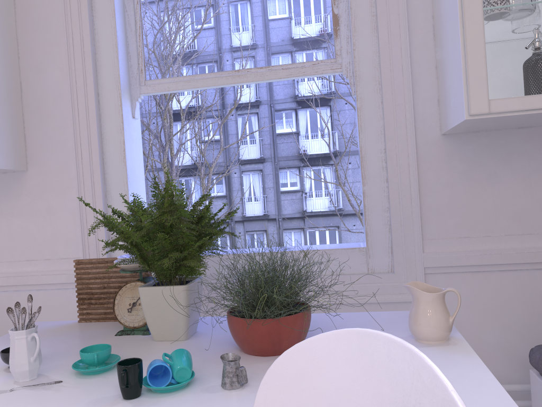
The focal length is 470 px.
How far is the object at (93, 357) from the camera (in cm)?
123.5
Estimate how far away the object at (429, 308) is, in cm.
129.1
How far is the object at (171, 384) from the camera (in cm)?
108.8
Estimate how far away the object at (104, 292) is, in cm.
175.0
